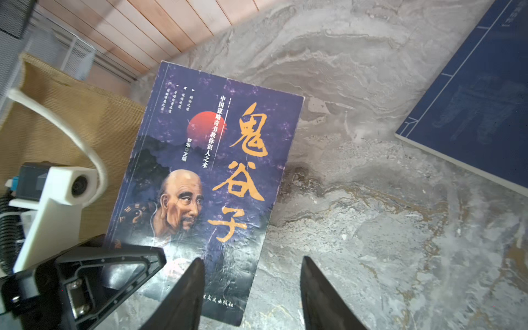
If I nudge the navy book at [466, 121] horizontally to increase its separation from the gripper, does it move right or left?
right
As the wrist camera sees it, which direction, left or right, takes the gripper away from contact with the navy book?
left
